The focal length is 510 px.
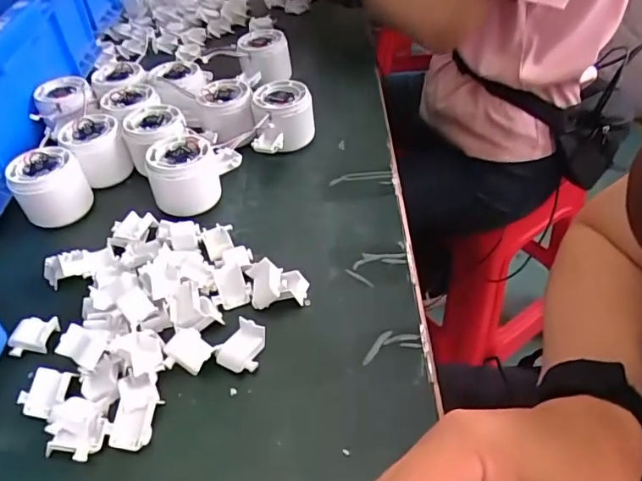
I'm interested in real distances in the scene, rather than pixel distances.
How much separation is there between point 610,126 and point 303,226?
0.540m

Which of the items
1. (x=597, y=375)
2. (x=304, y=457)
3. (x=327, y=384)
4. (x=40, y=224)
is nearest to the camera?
(x=597, y=375)

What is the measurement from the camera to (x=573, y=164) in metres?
0.761

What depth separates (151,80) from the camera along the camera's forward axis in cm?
53.5

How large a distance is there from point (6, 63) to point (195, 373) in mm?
346

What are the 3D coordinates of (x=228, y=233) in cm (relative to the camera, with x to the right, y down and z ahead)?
(-7.7, -0.6, 42.2)

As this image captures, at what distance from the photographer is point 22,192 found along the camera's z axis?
0.423 m

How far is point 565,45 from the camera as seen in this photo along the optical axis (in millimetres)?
666

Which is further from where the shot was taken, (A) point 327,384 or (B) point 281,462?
(A) point 327,384

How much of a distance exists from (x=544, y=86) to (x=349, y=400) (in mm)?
565

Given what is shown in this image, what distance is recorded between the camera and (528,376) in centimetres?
49.4

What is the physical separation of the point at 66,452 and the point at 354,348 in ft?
0.610

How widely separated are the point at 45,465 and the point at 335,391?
0.176m

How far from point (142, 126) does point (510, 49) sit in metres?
0.506

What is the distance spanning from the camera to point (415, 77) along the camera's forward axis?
962 millimetres

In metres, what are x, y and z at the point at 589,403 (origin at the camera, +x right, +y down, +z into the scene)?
(0.124, 0.075, 0.236)

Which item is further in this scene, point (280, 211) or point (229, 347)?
point (280, 211)

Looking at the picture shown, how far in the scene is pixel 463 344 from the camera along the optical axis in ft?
3.069

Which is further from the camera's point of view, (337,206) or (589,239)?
(337,206)

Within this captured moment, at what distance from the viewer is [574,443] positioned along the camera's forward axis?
205 mm

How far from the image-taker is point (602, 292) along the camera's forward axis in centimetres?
34.2

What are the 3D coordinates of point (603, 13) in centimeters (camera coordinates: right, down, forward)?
(36.0, -28.9, 65.2)

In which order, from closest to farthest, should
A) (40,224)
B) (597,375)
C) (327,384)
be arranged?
1. (597,375)
2. (327,384)
3. (40,224)
